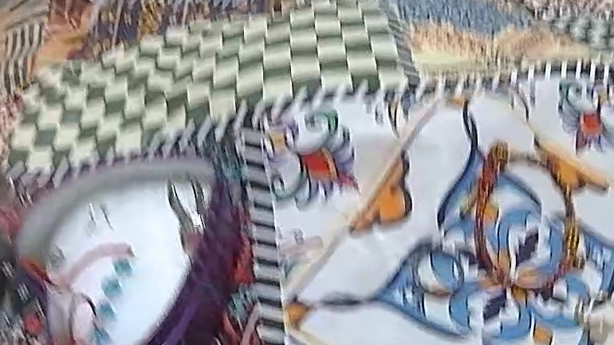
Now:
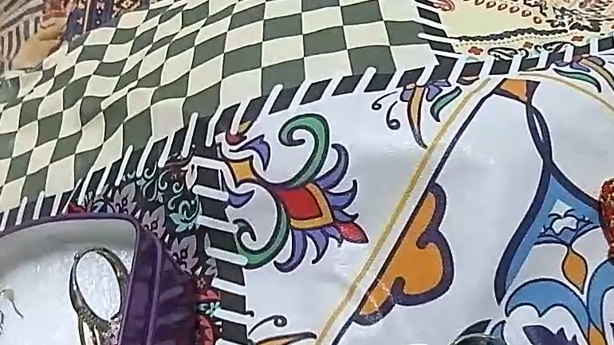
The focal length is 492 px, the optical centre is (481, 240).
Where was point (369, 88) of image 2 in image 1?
[364, 96]
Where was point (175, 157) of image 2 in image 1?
[228, 132]
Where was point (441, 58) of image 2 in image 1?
[410, 80]
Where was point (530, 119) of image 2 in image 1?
[465, 121]
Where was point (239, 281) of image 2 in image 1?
[270, 212]
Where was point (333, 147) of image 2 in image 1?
[340, 131]
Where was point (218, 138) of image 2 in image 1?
[261, 122]
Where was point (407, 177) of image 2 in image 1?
[386, 152]
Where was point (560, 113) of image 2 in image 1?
[485, 118]
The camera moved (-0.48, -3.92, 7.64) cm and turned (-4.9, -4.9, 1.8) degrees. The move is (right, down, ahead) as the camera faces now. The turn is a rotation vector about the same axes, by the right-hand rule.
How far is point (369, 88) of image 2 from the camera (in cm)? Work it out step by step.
In image 1: (364, 96)
Lens distortion: too large to triangulate
Estimated depth ~ 14.3 cm
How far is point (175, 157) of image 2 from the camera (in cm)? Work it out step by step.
In image 1: (228, 132)
Lens distortion: too large to triangulate
Estimated depth ~ 13.6 cm
